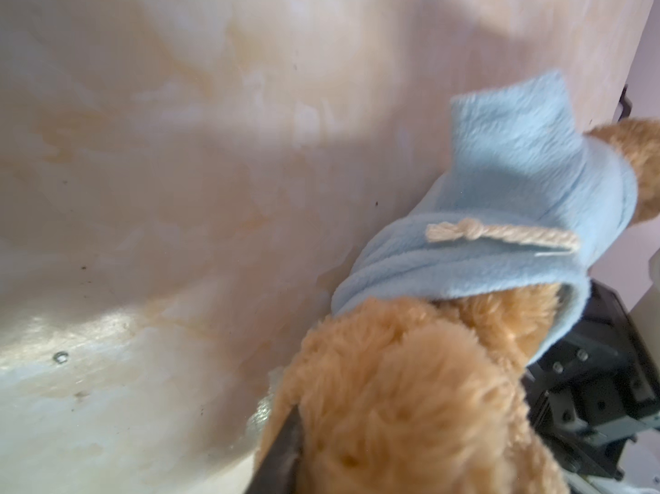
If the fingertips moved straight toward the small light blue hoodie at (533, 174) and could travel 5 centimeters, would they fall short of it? yes
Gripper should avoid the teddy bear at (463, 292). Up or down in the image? down
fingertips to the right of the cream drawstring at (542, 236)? no
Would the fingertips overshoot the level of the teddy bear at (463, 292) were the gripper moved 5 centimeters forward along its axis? yes
